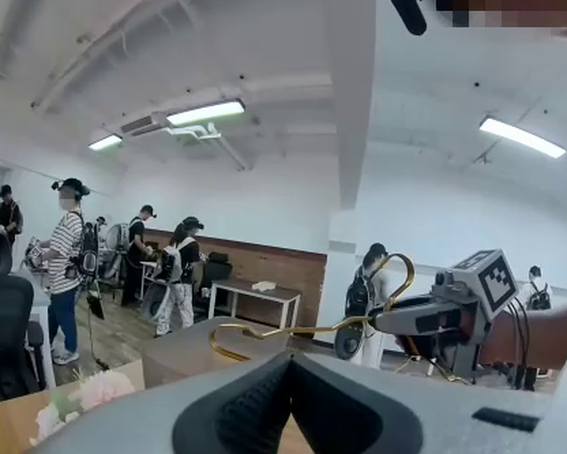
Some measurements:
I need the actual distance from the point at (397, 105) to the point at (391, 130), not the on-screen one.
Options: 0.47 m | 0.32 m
0.47 m
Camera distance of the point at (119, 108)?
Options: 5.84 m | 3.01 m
3.01 m
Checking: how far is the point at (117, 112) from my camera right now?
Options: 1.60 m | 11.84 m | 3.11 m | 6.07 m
3.11 m
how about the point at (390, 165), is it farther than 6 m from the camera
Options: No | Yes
No
